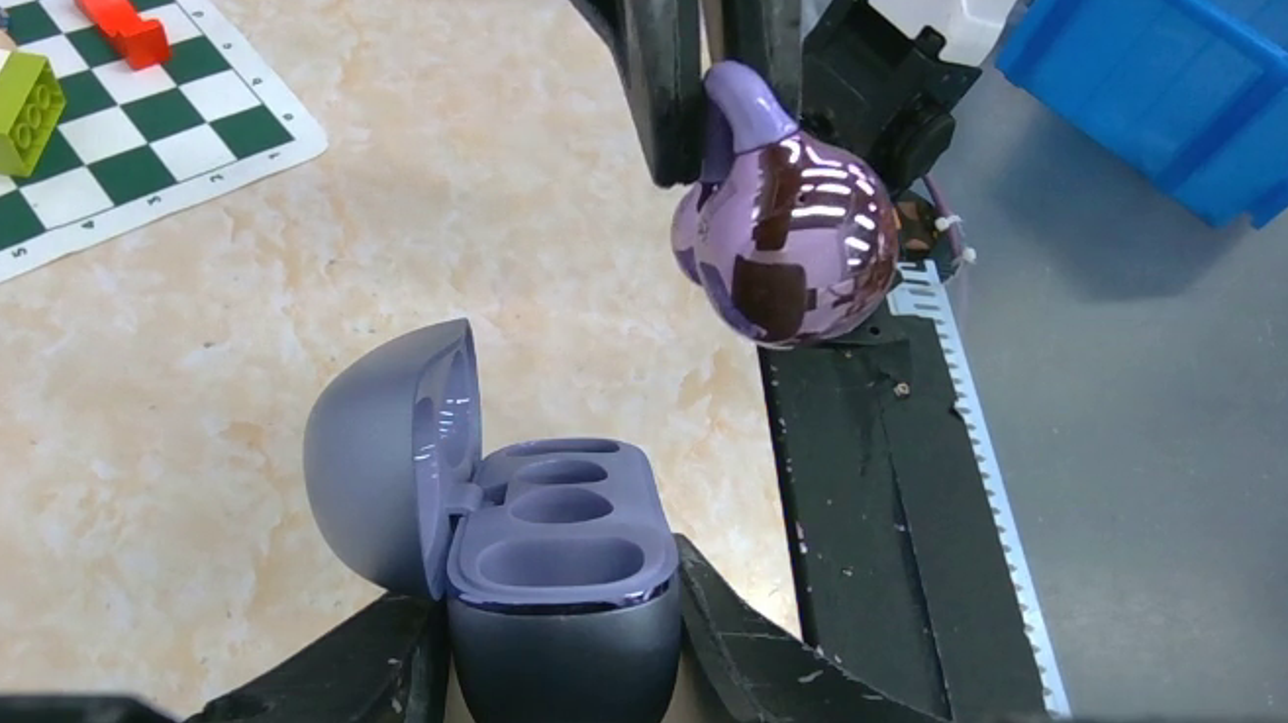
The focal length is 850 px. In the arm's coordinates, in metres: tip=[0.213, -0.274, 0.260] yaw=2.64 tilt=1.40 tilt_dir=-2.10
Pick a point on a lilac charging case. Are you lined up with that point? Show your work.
Lilac charging case: pixel (520, 533)
Going straight down, the gripper lands at: (566, 554)
Error right in the image ~ -0.011 m
Error up in the image ~ -0.017 m (measured parallel to the ground, though from here the point appears above the landing spot)
Image right, in the arm's axes = (cos(yaw), sin(yaw)) = (cos(2.64), sin(2.64)) = (-0.877, 0.481)
Image up, in the arm's axes = (-sin(yaw), cos(yaw)) = (-0.481, -0.877)
Move = error right * image right + error up * image up = -0.011 * (-0.877, 0.481) + (-0.017) * (-0.481, -0.877) = (0.018, 0.010) m
New position = tip + move = (0.213, -0.274) + (0.018, 0.010) = (0.231, -0.264) m
Length of the move = sqrt(0.018**2 + 0.010**2) = 0.021 m
Lined up (within 0.02 m)? 0.021 >= 0.02, so no
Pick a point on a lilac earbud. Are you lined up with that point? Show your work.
Lilac earbud: pixel (787, 224)
Going straight down, the gripper lands at: (566, 554)
Error right in the image ~ 0.010 m
Error up in the image ~ -0.005 m (measured parallel to the ground, though from here the point appears above the landing spot)
Image right, in the arm's axes = (cos(yaw), sin(yaw)) = (cos(2.64), sin(2.64)) = (-0.877, 0.481)
Image up, in the arm's axes = (-sin(yaw), cos(yaw)) = (-0.481, -0.877)
Move = error right * image right + error up * image up = 0.010 * (-0.877, 0.481) + (-0.005) * (-0.481, -0.877) = (-0.006, 0.009) m
New position = tip + move = (0.213, -0.274) + (-0.006, 0.009) = (0.207, -0.265) m
Length of the move = sqrt((-0.006)**2 + 0.009**2) = 0.011 m
Lined up (within 0.02 m)? 0.011 < 0.02, so yes
